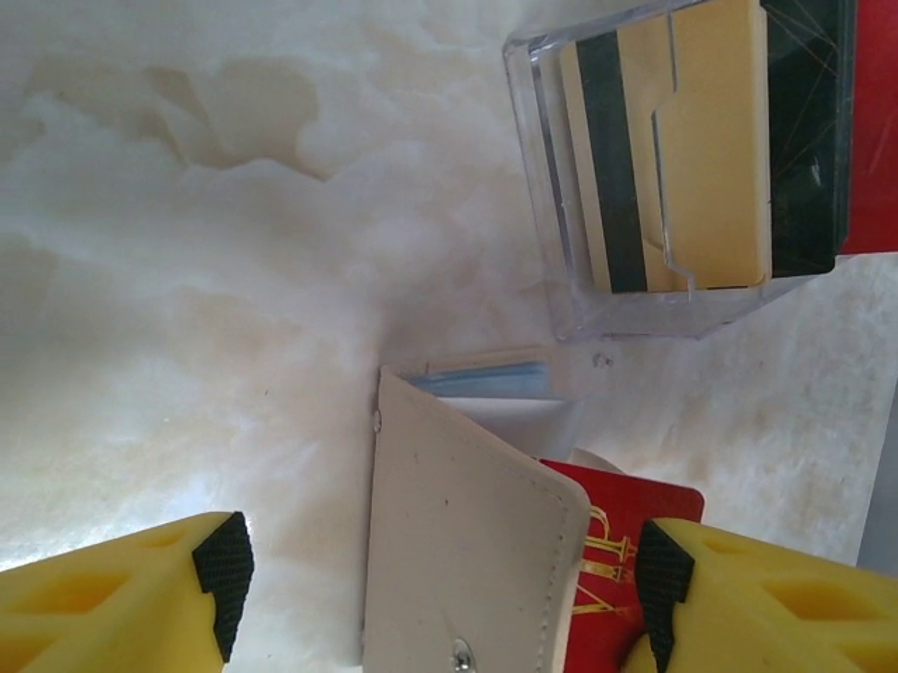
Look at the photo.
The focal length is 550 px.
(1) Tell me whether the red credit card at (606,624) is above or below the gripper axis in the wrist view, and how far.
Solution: Down 39 millimetres.
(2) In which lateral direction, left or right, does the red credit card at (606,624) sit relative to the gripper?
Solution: Right.
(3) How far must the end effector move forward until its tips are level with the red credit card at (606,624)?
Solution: Approximately 13 millimetres.
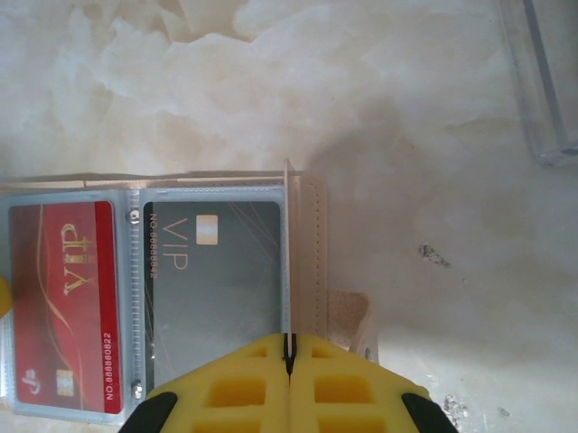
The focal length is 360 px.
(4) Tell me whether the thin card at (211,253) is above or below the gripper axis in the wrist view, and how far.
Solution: Up 3 millimetres.
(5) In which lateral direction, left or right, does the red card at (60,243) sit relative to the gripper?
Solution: Left.
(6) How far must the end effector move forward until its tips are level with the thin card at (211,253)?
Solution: Approximately 46 millimetres.
